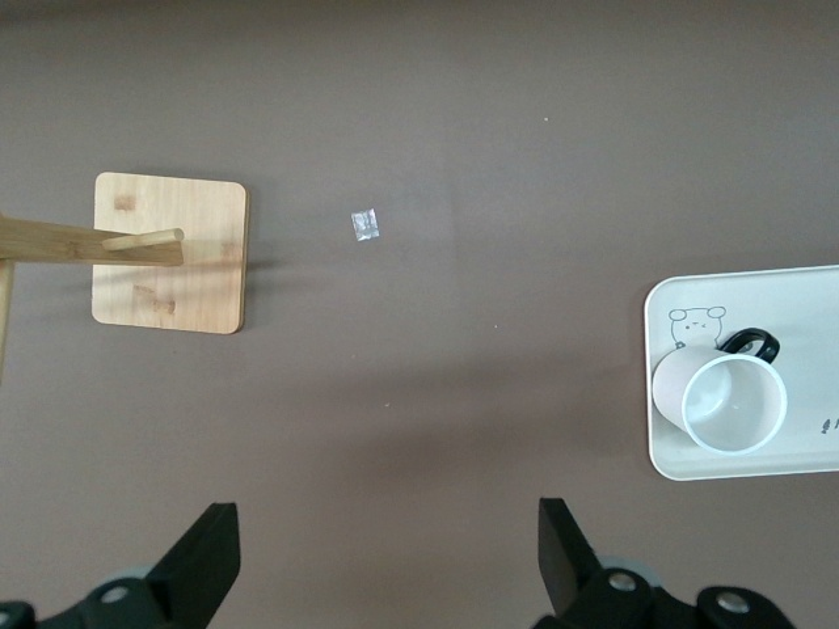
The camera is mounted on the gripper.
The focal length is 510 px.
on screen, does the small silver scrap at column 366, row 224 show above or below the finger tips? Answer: above
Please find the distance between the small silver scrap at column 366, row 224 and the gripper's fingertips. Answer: 0.409 m
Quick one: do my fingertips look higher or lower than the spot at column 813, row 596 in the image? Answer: higher
